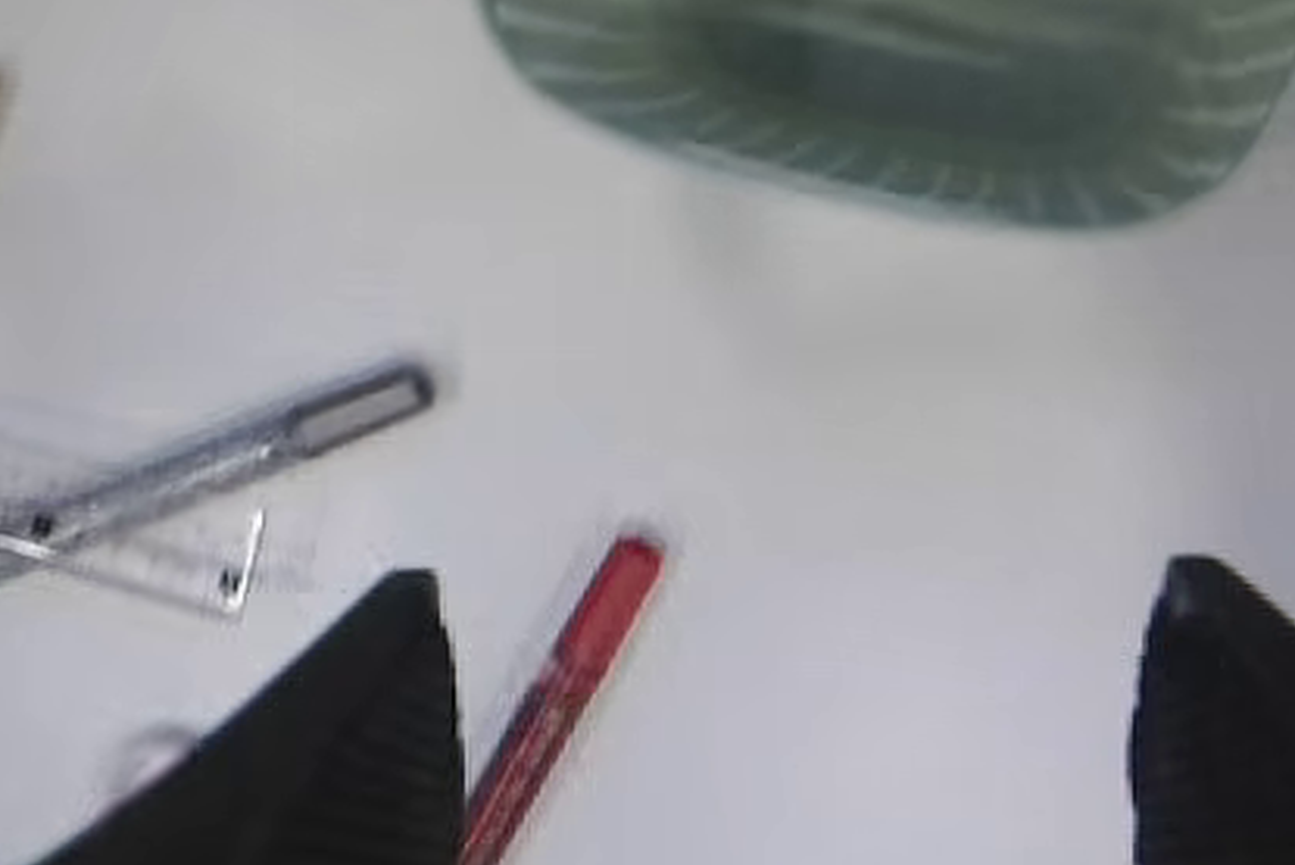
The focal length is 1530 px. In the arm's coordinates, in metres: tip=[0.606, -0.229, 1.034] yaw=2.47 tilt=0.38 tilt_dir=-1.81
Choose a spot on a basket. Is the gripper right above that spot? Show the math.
Basket: pixel (953, 126)
Going straight down, the gripper lands at: (938, 308)
Gap right in the picture ~ 0.003 m
Gap up in the picture ~ 0.043 m
Picture right, in the arm's axes = (cos(yaw), sin(yaw)) = (cos(2.47), sin(2.47)) = (-0.783, 0.622)
Picture up, in the arm's axes = (-sin(yaw), cos(yaw)) = (-0.622, -0.783)
Move = gap right * picture right + gap up * picture up = 0.003 * (-0.783, 0.622) + 0.043 * (-0.622, -0.783) = (-0.029, -0.032) m
Goal = tip + move = (0.606, -0.229) + (-0.029, -0.032) = (0.577, -0.261) m
Length of the move = sqrt((-0.029)**2 + (-0.032)**2) = 0.043 m
Lined up (within 0.02 m)? 0.043 >= 0.02, so no
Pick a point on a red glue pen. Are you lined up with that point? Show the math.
Red glue pen: pixel (547, 732)
Going straight down, the gripper lands at: (938, 308)
Gap right in the picture ~ -0.091 m
Gap up in the picture ~ -0.099 m
Picture right, in the arm's axes = (cos(yaw), sin(yaw)) = (cos(2.47), sin(2.47)) = (-0.783, 0.622)
Picture up, in the arm's axes = (-sin(yaw), cos(yaw)) = (-0.622, -0.783)
Move = gap right * picture right + gap up * picture up = -0.091 * (-0.783, 0.622) + (-0.099) * (-0.622, -0.783) = (0.133, 0.021) m
Goal = tip + move = (0.606, -0.229) + (0.133, 0.021) = (0.739, -0.208) m
Length of the move = sqrt(0.133**2 + 0.021**2) = 0.135 m
Lined up (within 0.02 m)? 0.135 >= 0.02, so no
